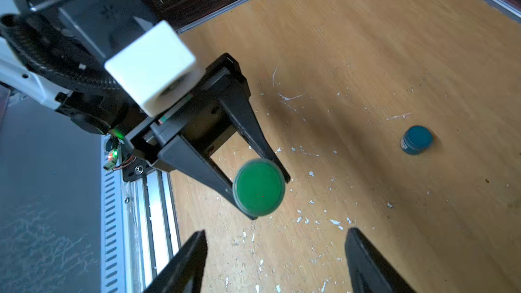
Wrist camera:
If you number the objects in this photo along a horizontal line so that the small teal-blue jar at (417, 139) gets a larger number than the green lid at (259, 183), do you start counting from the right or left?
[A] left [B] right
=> [A] left
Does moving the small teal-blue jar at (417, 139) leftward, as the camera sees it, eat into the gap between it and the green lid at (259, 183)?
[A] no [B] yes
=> [B] yes
